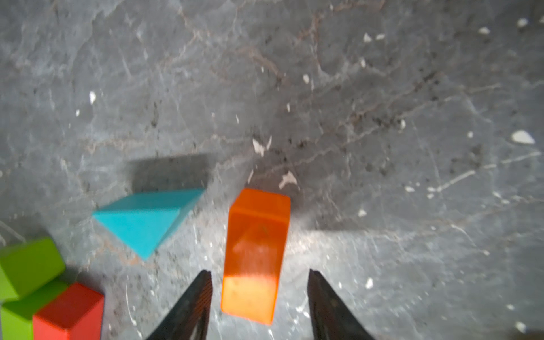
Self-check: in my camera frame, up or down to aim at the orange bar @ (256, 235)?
Up
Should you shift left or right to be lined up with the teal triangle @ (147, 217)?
Left
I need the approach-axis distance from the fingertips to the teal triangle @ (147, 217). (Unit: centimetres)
1.5 cm
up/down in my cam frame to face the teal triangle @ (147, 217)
Up
